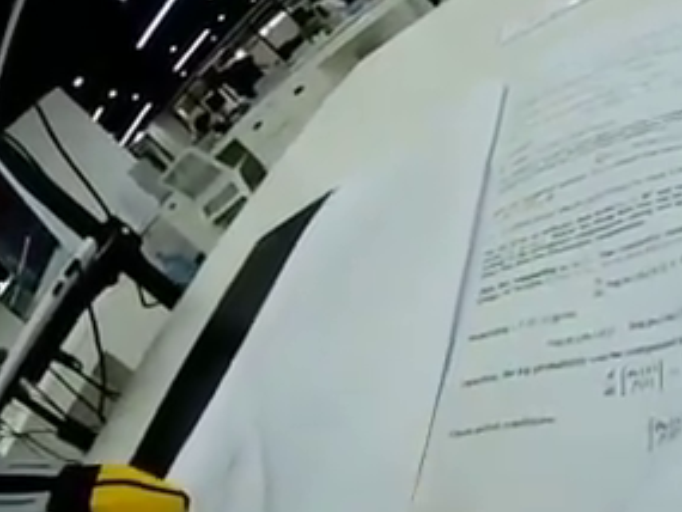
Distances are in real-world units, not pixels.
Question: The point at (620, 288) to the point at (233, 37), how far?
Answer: 594.4 centimeters

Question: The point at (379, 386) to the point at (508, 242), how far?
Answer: 6.9 centimeters

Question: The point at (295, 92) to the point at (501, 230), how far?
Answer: 271.2 centimeters

